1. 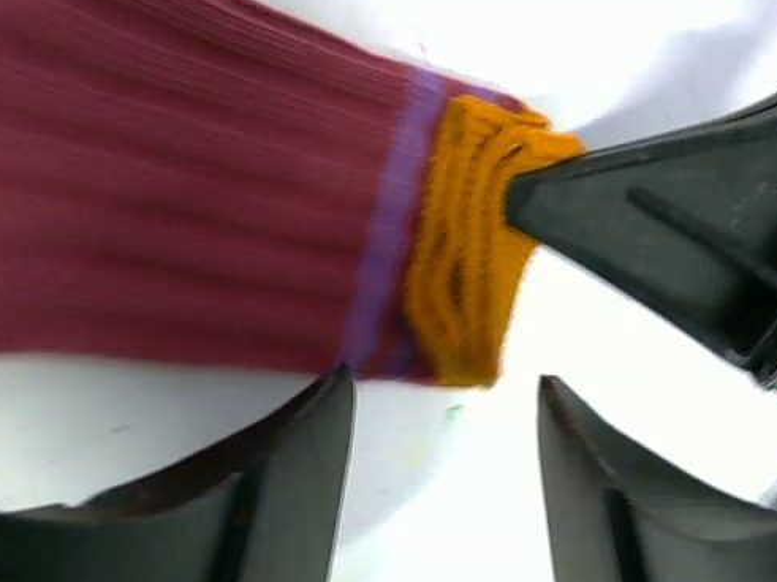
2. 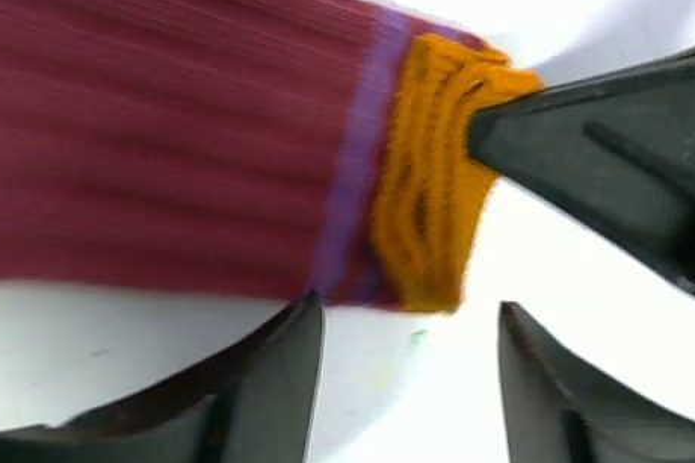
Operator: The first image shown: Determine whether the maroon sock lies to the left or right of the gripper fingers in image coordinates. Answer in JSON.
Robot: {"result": "left"}
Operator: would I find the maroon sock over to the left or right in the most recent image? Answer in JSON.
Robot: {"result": "left"}
